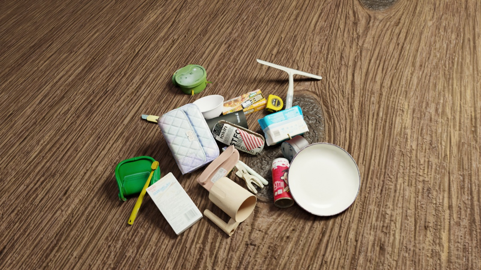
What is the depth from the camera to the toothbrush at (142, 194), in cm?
97.1
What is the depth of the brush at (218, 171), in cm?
99.3
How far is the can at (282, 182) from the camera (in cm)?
95.3
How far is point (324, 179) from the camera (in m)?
0.896
